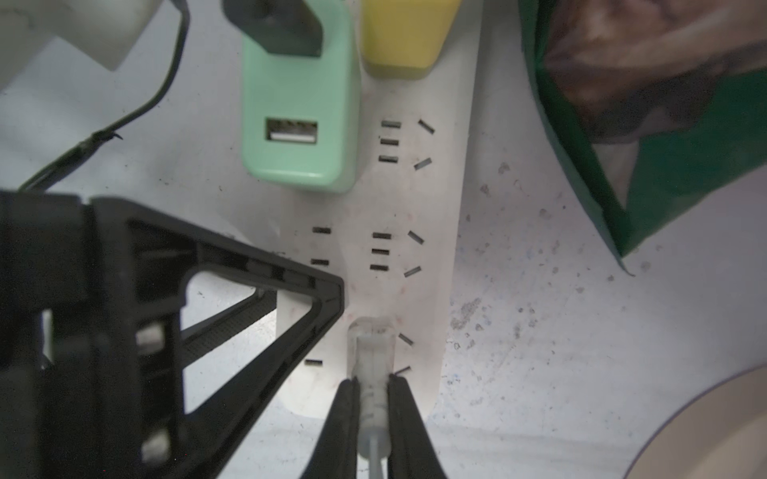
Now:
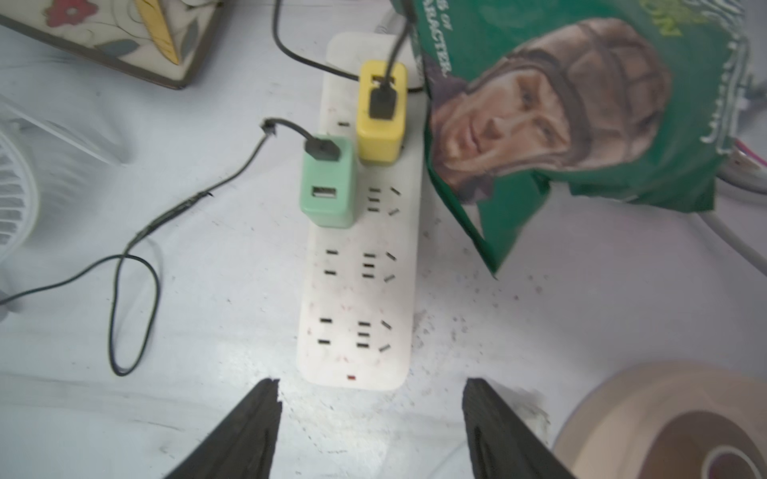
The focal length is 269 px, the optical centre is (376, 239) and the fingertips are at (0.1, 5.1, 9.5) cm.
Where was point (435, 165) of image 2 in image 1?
[551, 61]
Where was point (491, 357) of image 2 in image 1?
[567, 357]
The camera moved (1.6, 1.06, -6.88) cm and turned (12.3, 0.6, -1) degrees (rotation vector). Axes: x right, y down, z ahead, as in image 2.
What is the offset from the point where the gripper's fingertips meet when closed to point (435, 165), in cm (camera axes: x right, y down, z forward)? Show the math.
Match in image 1: (551, 61)
Lens distortion: small
Corrected for the turn = (551, 61) rotated by (-12.3, -0.6, 1) degrees = (531, 138)
Parallax in x = 531 - 435 = 96 px
Pixels from centre = 531 - 376 = 155 px
Depth = (focal length * move right - pixels from centre * move ahead) / parallax = (269 * 1.6 - 155 * (-6.88)) / 96 = (430.4 - (-1066.4)) / 96 = 1496.8 / 96 = 15.6 cm
Right of the camera: about 3.4 cm
Down from the camera: about -4.0 cm
From the fingertips = (right, down, depth) - fingertips = (3.4, -4.0, 15.6) - (0.1, 5.1, 9.5) = (3.3, -9.1, 6.1) cm
Would the fingertips close on that exact spot? no
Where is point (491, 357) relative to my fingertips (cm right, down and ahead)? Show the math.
Match in image 1: (567, 357)
Lens distortion: small
Corrected for the turn = (567, 357) rotated by (-12.3, -0.6, 1) degrees = (585, 437)
Parallax in x = 585 - 491 = 94 px
Pixels from centre = 585 - 376 = 209 px
Depth = (focal length * move right - pixels from centre * move ahead) / parallax = (269 * 1.6 - 209 * (-6.88)) / 94 = (430.4 - (-1437.92)) / 94 = 1868.32 / 94 = 19.9 cm
Right of the camera: about 8.5 cm
Down from the camera: about 8.2 cm
From the fingertips = (right, down, depth) - fingertips = (8.5, 8.2, 19.9) - (0.1, 5.1, 9.5) = (8.4, 3.1, 10.4) cm
Would the fingertips close on that exact spot? no
